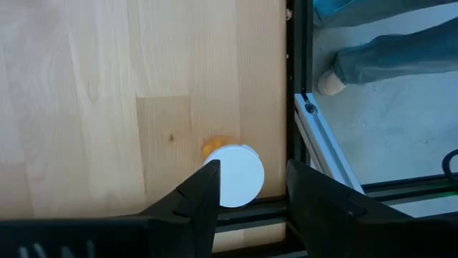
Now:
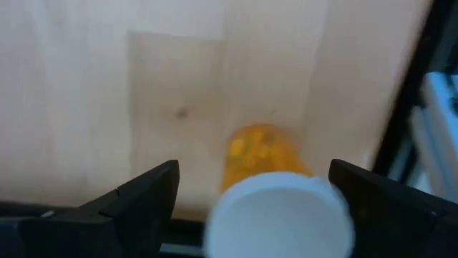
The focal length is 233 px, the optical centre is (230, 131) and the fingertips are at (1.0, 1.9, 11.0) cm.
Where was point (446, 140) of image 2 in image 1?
[307, 125]
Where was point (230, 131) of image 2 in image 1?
[200, 143]
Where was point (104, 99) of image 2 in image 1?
[123, 140]
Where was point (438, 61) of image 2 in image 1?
[297, 87]
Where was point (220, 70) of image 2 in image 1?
[190, 111]
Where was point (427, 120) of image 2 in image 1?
[299, 117]
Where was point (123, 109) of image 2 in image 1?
[135, 143]
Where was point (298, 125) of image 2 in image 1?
[237, 131]
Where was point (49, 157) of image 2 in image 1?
[86, 182]
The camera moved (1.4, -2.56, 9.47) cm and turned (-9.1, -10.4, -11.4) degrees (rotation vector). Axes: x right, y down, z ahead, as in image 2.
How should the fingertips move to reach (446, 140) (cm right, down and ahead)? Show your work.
Same point in image 1: (307, 125)
Lens distortion: small
Without the rotation = (307, 125) rotated by (9.1, 10.4, 11.4) degrees = (362, 107)
Disparity in x = 362 - 446 = -84 px
Pixels from centre = 362 - 230 = 132 px
Depth = (focal length * move right - pixels from centre * move ahead) / disparity = (233 * 1.4 - 132 * 9.47) / (-84) = (326.2 - 1250.04) / (-84) = -923.84 / (-84) = 11.0 cm
Right of the camera = (x - centre x) * depth / focal length = (446 - 230) * 11.0 / 233 = 10.2 cm
Down from the camera = (y - centre y) * depth / focal length = (140 - 131) * 11.0 / 233 = 0.4 cm
Offset = (right, down, depth) - fingertips = (10.2, 0.4, 11.0) - (1.0, 1.9, 11.0) = (9.2, -1.5, 0.0) cm
Between the fingers? no
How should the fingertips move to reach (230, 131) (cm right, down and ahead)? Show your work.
Same point in image 1: (200, 143)
Lens distortion: small
Without the rotation = (200, 143) rotated by (9.1, 10.4, 11.4) degrees = (244, 104)
Disparity in y = 104 - 131 = -27 px
Pixels from centre = 104 - 131 = -27 px
Depth = (focal length * move down - pixels from centre * move ahead) / disparity = (233 * (-2.56) - (-27) * 9.47) / (-27) = (-596.48 - (-255.69)) / (-27) = -340.79 / (-27) = 12.6 cm
Right of the camera = (x - centre x) * depth / focal length = (230 - 230) * 12.6 / 233 = 0.0 cm
Down from the camera = (y - centre y) * depth / focal length = (131 - 131) * 12.6 / 233 = 0.0 cm
Offset = (right, down, depth) - fingertips = (0.0, 0.0, 12.6) - (1.0, 1.9, 11.0) = (-1.0, -1.9, 1.6) cm
Between the fingers? no
